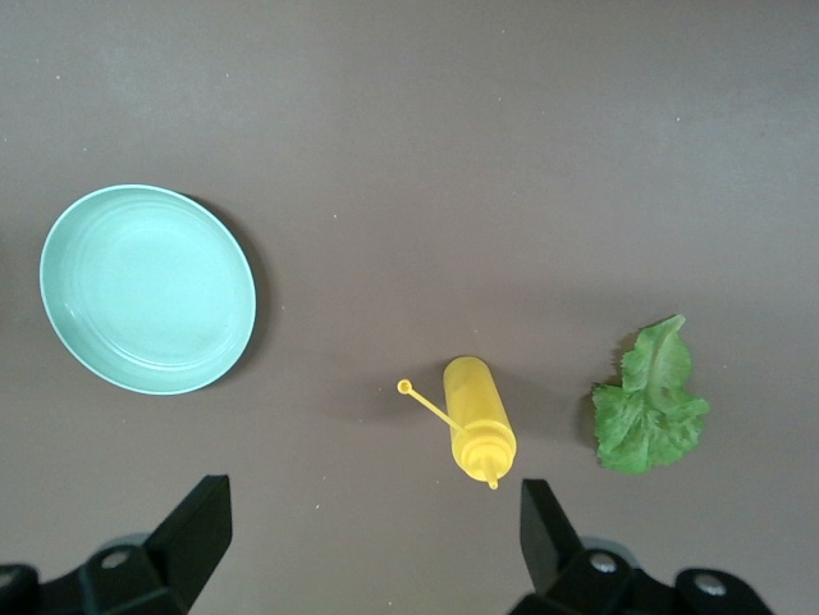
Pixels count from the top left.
Which one's closer to my fingers, the mint-green plate near (146, 281) or the yellow squeeze bottle near (484, 445)?
A. the mint-green plate
B. the yellow squeeze bottle
=> B
The leaf near (646, 419), left of the hand or right of it?
A. right
B. left
=> A
Guess how far the leaf near (646, 419) is from the lens.
A. 0.323 m
B. 0.499 m
=> B
